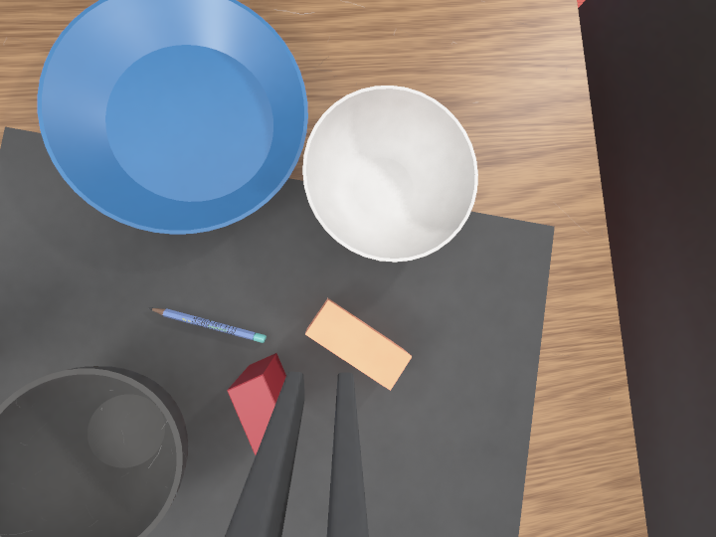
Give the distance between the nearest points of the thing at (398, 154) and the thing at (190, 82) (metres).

0.012 meters.

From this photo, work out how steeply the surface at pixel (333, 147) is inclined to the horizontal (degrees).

48°.

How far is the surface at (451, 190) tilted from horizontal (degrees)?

53°.

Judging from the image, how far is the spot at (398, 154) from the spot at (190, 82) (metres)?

0.225 meters.

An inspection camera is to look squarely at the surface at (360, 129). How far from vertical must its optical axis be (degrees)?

44°.

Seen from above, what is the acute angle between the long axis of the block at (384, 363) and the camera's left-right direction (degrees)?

34°.

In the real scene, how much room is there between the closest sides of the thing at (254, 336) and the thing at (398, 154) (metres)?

0.122 meters.

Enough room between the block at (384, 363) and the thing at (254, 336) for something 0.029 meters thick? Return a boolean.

True

